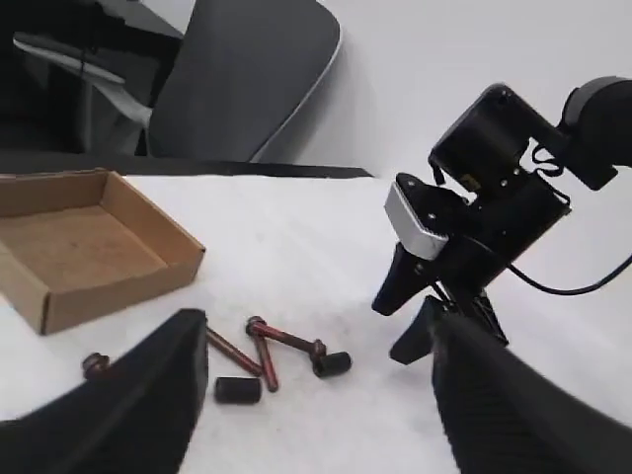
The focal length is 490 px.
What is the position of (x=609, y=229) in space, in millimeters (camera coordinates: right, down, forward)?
(444, 21, 747)

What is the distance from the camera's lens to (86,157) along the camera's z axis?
0.610 m

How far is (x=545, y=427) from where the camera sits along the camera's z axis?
0.234 ft

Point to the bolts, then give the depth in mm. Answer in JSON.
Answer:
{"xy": [264, 349], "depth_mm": 414}

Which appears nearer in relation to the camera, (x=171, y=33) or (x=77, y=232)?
(x=77, y=232)

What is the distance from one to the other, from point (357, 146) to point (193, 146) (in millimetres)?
403

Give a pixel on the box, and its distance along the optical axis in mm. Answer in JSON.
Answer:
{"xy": [89, 247], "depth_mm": 455}

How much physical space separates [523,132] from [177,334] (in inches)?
12.40

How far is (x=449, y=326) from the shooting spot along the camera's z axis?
108mm

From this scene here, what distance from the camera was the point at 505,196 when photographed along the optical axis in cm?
35.7

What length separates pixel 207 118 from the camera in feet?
3.759

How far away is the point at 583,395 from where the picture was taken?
569mm

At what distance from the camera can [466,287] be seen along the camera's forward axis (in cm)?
37.8

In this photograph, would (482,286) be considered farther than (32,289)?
Yes

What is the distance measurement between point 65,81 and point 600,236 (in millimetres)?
2066

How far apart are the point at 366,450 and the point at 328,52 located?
2.615 ft

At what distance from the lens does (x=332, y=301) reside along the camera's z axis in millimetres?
537

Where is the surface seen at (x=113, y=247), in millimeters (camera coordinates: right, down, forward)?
(-195, 30, 468)

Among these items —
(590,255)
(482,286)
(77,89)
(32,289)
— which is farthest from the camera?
(77,89)
